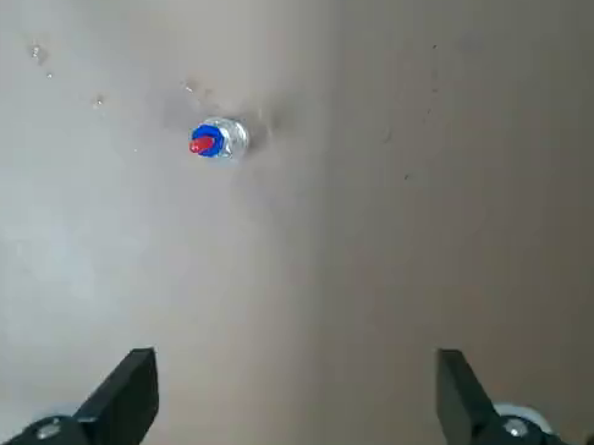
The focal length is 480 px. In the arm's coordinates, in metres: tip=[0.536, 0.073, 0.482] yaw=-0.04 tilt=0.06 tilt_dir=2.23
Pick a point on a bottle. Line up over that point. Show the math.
Bottle: at (220, 137)
Going straight down, the gripper lands at: (334, 204)
Offset right in the image ≈ -0.124 m
Offset up in the image ≈ 0.086 m
Image right, in the arm's axes = (cos(yaw), sin(yaw)) = (cos(-0.04), sin(-0.04)) = (0.999, -0.040)
Image up, in the arm's axes = (-sin(yaw), cos(yaw)) = (0.040, 0.999)
Move = offset right × image right + offset up × image up = -0.124 × (0.999, -0.040) + 0.086 × (0.040, 0.999) = (-0.120, 0.091) m
Target = tip + move = (0.536, 0.073) + (-0.120, 0.091) = (0.416, 0.164) m
Distance to move = √((-0.120)² + 0.091²) = 0.151 m
Lined up to begin with (within 0.02 m)? 0.151 ≥ 0.02, so no
